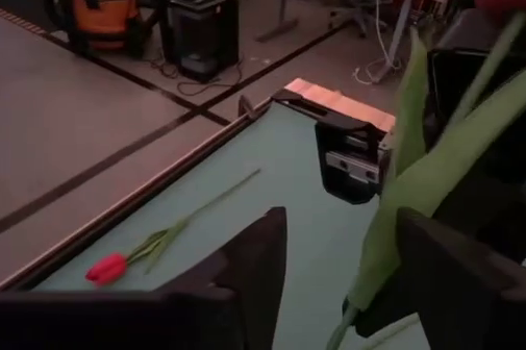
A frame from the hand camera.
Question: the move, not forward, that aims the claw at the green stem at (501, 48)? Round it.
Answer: 0.06 m right / 0.05 m up

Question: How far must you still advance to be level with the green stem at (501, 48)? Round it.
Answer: approx. 0.04 m

